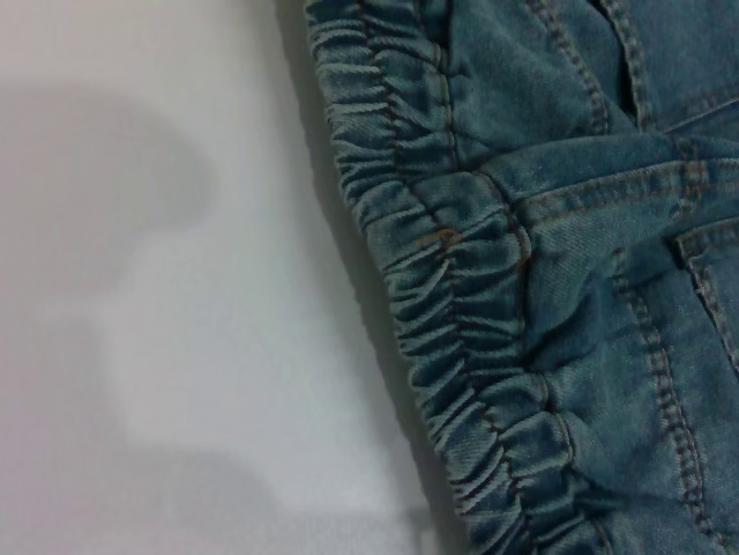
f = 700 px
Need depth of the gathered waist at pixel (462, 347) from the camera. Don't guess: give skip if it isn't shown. About 20.8 centimetres
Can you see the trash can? No
